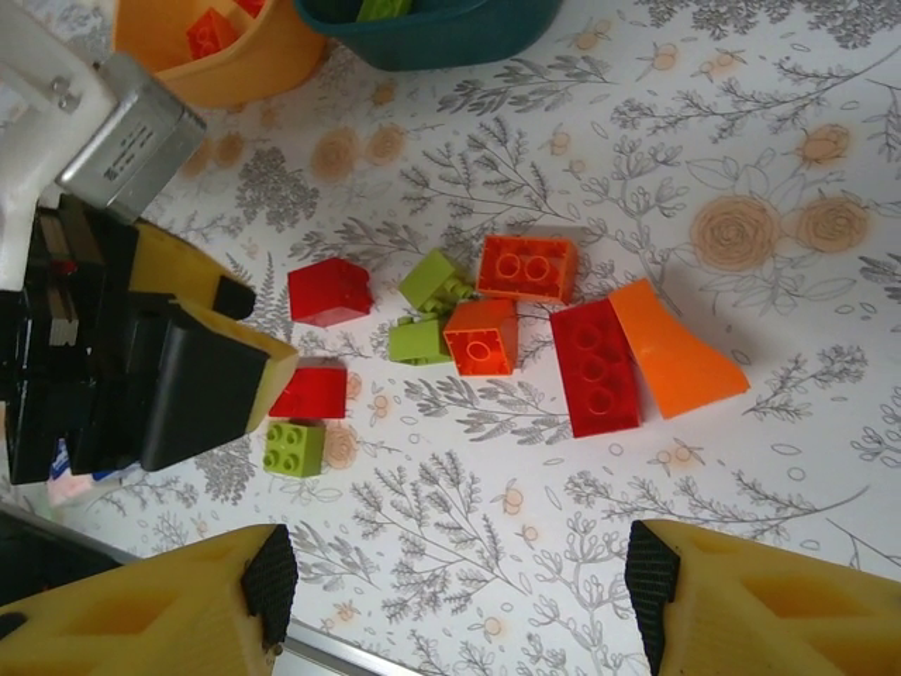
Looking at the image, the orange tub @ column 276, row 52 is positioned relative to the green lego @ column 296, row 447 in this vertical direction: up.
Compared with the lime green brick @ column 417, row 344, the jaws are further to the right in the image.
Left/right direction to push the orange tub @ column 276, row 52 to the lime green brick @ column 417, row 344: right.
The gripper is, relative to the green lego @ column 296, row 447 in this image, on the right.
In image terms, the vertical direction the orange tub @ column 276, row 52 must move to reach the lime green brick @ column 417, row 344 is down.
